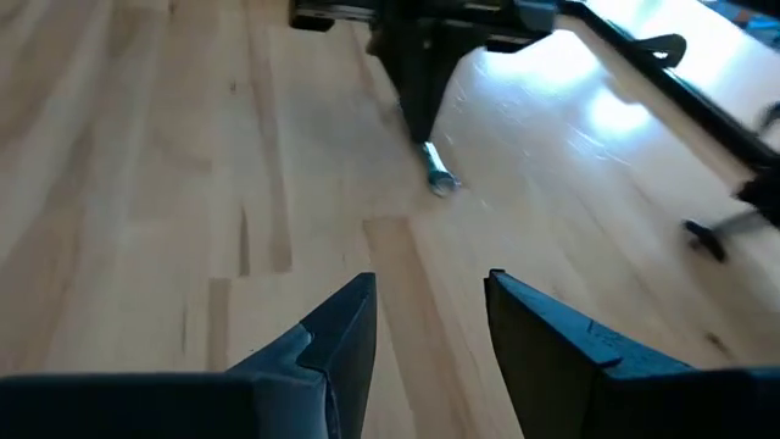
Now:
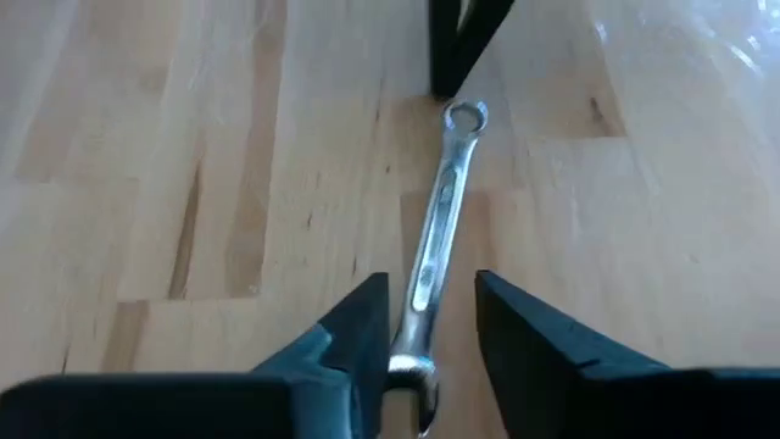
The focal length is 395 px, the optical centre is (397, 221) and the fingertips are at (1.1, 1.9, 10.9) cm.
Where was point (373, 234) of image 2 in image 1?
[351, 241]
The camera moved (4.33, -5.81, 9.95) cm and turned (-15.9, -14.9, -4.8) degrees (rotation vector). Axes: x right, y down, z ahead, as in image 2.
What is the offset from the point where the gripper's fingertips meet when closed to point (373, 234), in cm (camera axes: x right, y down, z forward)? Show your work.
In image 1: (351, 241)
Lens distortion: small
Corrected for the turn = (351, 241) rotated by (15.9, 14.9, 4.8) degrees = (458, 130)
Parallax in y = 130 - 234 = -104 px
Pixels from centre = 130 - 221 = -91 px
Depth = (focal length * move down - pixels from centre * move ahead) / parallax = (395 * (-5.81) - (-91) * 9.95) / (-104) = (-2294.95 - (-905.45)) / (-104) = -1389.5 / (-104) = 13.4 cm
Right of the camera = (x - centre x) * depth / focal length = (373 - 397) * 13.4 / 395 = -0.8 cm
Down from the camera = (y - centre y) * depth / focal length = (234 - 221) * 13.4 / 395 = 0.4 cm
Offset = (right, down, depth) - fingertips = (-0.8, 0.4, 13.4) - (1.1, 1.9, 10.9) = (-1.9, -1.5, 2.5) cm
If I closed now, would that point be between the fingertips? no
